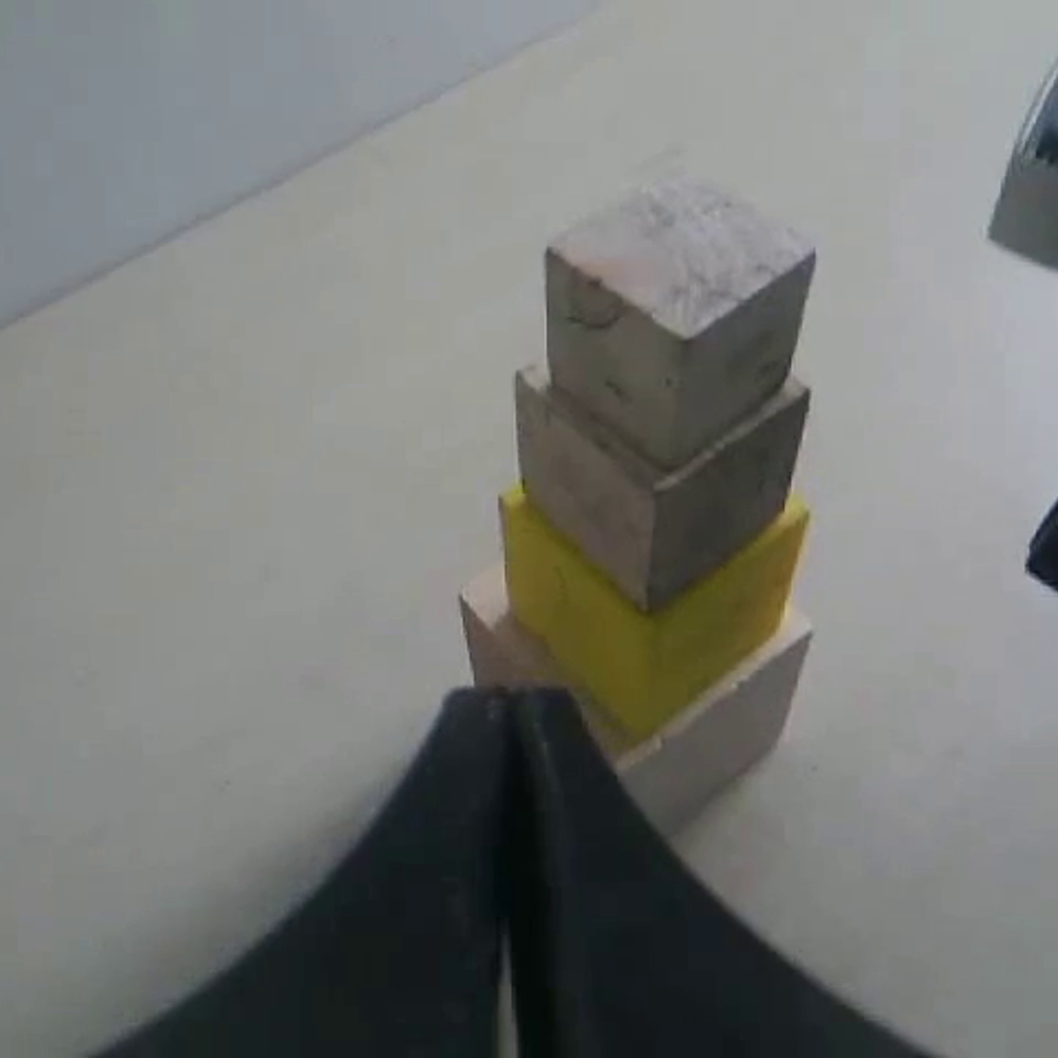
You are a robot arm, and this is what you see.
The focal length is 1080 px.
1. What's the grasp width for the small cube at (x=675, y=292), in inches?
2.3 in
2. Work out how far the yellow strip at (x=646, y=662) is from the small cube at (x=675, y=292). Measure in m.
0.110 m
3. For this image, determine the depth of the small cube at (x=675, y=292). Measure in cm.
21.0 cm
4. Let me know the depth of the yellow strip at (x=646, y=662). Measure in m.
0.282 m
